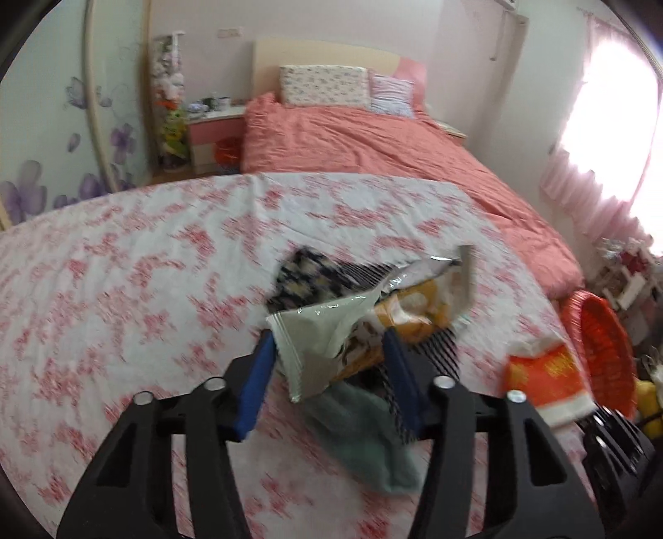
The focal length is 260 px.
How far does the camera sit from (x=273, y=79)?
1.53 meters

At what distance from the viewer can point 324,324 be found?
11.2cm

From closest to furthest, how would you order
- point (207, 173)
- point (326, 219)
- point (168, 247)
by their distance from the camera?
point (168, 247), point (326, 219), point (207, 173)

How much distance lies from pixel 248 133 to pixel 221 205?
1207mm

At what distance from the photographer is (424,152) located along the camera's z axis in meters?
1.28

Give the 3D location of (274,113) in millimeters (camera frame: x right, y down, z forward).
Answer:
(-341, -973, 1344)

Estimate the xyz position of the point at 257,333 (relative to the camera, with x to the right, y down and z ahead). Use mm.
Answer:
(-53, 45, 176)

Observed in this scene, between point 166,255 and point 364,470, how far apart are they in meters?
0.24

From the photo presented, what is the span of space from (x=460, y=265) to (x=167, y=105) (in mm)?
2164

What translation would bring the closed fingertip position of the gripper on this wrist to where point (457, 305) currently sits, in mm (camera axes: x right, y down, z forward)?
(83, -12, 21)

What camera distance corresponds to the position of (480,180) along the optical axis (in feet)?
3.82

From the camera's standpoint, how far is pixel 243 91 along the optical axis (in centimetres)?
160.9

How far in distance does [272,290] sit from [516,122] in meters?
3.22

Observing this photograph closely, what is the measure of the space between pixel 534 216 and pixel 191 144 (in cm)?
225.9

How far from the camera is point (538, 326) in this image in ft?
0.70

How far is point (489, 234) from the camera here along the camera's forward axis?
0.32 metres

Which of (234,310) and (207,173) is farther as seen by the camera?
(207,173)

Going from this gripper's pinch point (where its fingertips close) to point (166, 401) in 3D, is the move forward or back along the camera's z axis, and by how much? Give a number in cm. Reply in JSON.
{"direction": "back", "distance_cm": 6.6}

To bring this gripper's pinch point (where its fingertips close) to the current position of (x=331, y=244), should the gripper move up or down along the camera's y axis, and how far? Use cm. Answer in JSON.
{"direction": "up", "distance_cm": 6.1}

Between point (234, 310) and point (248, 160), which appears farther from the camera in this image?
point (248, 160)

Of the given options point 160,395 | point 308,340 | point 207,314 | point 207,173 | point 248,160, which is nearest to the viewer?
point 308,340

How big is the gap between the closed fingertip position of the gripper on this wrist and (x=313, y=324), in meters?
0.02

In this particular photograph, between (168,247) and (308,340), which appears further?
(168,247)

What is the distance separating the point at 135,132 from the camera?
4.163ft

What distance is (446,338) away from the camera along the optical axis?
163 millimetres

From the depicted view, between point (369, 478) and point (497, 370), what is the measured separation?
0.14 meters

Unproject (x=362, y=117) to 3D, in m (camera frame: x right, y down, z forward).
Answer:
(0.232, -1.090, 1.569)
